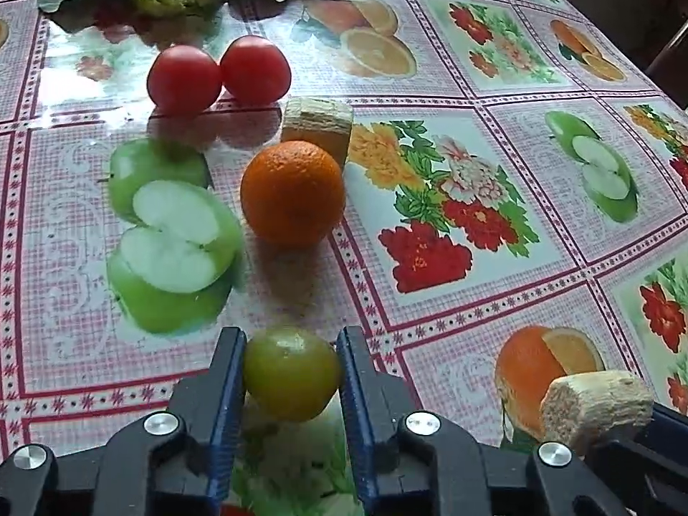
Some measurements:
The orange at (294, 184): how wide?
3.4 cm.
